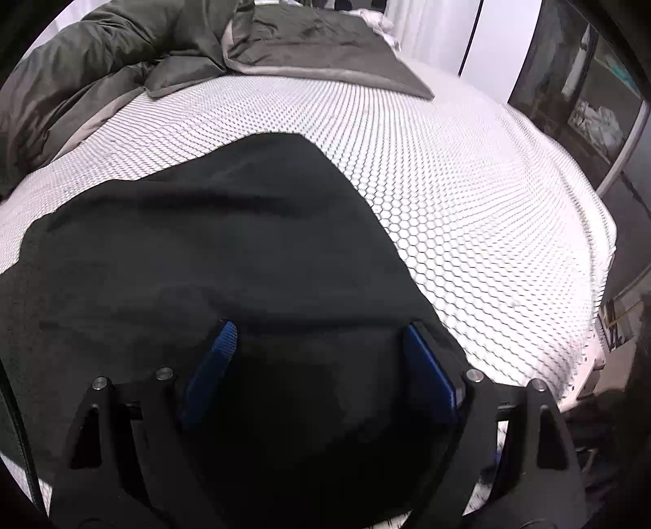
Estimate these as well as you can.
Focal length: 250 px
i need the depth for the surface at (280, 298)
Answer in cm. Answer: approximately 15.8 cm
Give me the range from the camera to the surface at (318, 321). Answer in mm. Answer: approximately 150 mm
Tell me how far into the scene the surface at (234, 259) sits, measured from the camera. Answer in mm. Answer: approximately 173 mm
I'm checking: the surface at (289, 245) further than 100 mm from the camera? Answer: yes
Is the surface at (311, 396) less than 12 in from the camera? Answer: yes
